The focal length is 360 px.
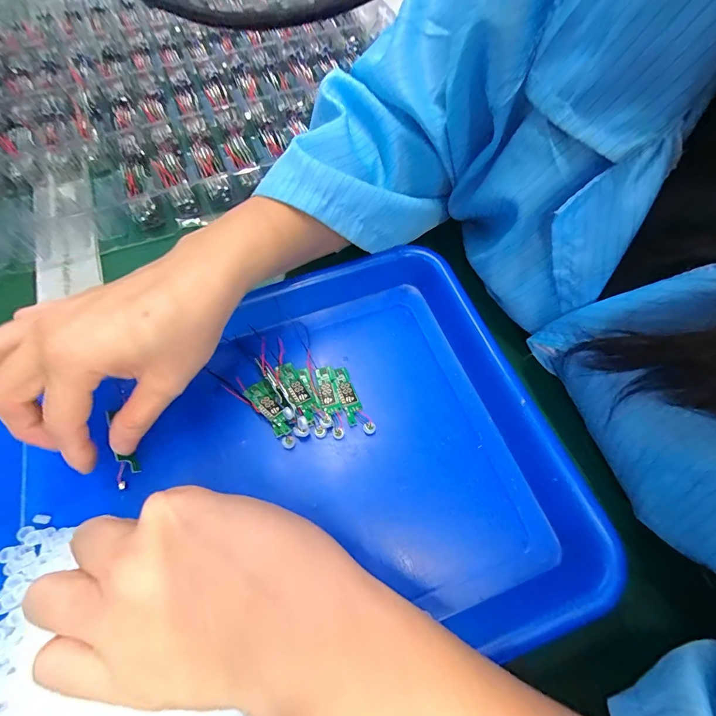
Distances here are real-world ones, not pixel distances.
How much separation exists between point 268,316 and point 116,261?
0.16 m

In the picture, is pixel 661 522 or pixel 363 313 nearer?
pixel 661 522

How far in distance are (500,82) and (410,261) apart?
0.12 meters

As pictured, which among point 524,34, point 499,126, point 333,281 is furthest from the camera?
point 333,281

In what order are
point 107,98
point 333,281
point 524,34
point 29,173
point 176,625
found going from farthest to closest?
1. point 107,98
2. point 29,173
3. point 333,281
4. point 524,34
5. point 176,625

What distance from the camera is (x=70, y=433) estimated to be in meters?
0.18

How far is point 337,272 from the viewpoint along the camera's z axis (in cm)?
26.7

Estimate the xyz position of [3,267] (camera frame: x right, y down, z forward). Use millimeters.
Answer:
(-297, -76, 299)

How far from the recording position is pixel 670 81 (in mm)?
136

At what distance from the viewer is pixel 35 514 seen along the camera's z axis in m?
0.21

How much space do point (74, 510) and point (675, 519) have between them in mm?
326

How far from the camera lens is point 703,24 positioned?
12.3cm

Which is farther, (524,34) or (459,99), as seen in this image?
(459,99)

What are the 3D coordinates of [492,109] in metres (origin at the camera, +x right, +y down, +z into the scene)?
(0.071, -0.132, 0.190)

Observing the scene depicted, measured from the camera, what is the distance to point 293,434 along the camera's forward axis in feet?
0.75

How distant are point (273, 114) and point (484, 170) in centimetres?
25.3

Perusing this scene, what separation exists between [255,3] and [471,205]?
479 mm

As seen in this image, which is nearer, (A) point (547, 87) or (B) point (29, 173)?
(A) point (547, 87)

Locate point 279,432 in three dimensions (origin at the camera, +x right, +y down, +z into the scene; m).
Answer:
(-0.051, 0.048, 0.230)

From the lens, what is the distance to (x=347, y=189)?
22.5 cm

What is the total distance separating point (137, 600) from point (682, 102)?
0.27 m

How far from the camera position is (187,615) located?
12.0 cm

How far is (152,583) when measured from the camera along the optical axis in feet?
0.40
